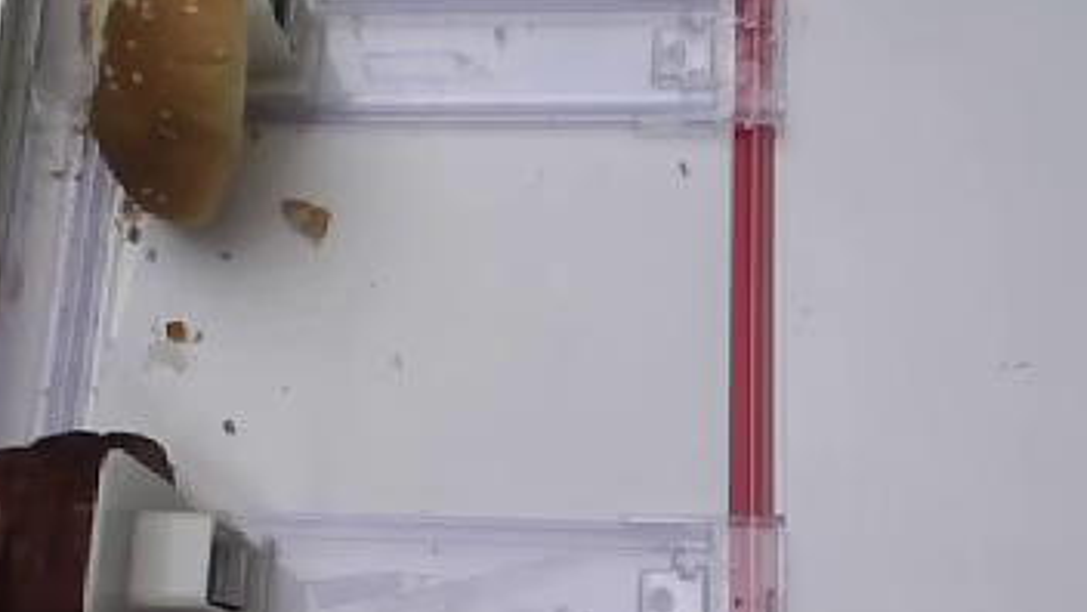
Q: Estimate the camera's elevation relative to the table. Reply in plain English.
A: It's 0.339 meters up.
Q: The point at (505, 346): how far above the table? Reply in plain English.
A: It's 0.000 meters up.
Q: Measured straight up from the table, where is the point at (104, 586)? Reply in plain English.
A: Its height is 0.053 meters.
